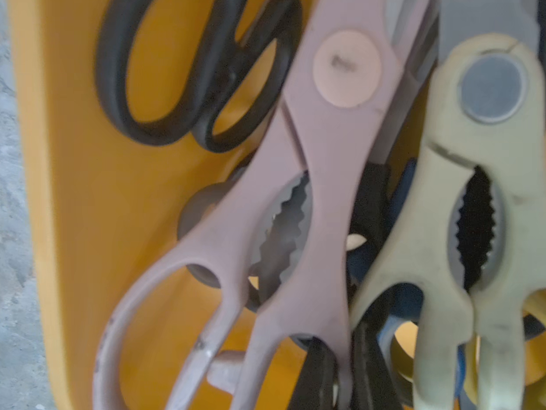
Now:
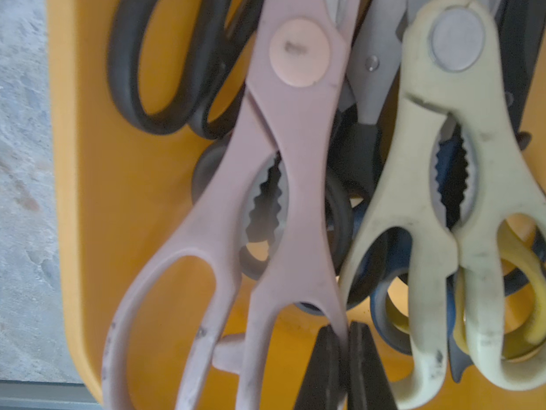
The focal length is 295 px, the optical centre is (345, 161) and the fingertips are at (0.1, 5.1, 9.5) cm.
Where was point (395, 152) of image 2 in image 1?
[411, 204]
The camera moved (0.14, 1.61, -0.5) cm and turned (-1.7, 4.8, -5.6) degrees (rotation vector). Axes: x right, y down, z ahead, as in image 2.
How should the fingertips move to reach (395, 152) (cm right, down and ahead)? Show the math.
In image 1: (411, 204)
Lens distortion: small
Without the rotation = (411, 204) rotated by (1.7, -4.8, 5.6) degrees = (381, 199)
Shift in y = 199 - 152 = 47 px
Pixels from centre = 199 - 161 = 38 px
Depth = (focal length · move down - pixels from centre · move ahead) / shift = (295 · 1.61 - 38 · (-0.5)) / 47 = (474.95 - (-19)) / 47 = 493.95 / 47 = 10.5 cm
Right of the camera = (x - centre x) · depth / focal length = (395 - 345) · 10.5 / 295 = 1.8 cm
Down from the camera = (y - centre y) · depth / focal length = (152 - 161) · 10.5 / 295 = -0.3 cm
From the fingertips = (right, down, depth) - fingertips = (1.8, -0.3, 10.5) - (0.1, 5.1, 9.5) = (1.7, -5.4, 1.0) cm
Between the fingers? no
